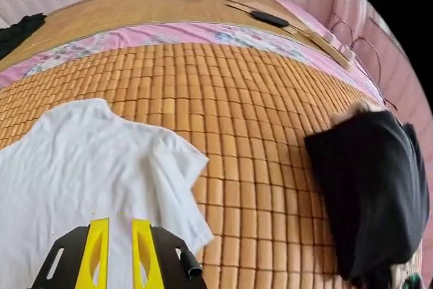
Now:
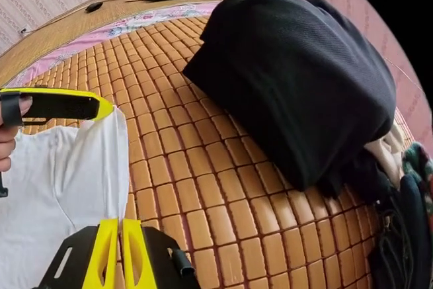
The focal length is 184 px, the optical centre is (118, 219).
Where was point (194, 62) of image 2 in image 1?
[318, 135]
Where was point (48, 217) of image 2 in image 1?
hidden
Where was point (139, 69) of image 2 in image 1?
[257, 103]
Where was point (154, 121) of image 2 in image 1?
[269, 173]
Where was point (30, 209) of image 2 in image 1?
[120, 211]
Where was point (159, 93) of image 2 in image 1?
[276, 143]
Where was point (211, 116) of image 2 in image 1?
[312, 192]
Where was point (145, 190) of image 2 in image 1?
[252, 241]
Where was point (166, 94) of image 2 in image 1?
[282, 148]
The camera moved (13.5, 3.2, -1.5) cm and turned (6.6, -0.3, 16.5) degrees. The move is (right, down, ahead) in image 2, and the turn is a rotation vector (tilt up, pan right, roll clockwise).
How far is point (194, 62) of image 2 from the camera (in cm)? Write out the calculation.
In image 1: (318, 135)
Lens distortion: too large to triangulate
Estimated depth ~ 16.7 cm
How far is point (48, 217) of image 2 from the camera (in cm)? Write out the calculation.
In image 1: hidden, so can't triangulate
Estimated depth ~ 23.8 cm
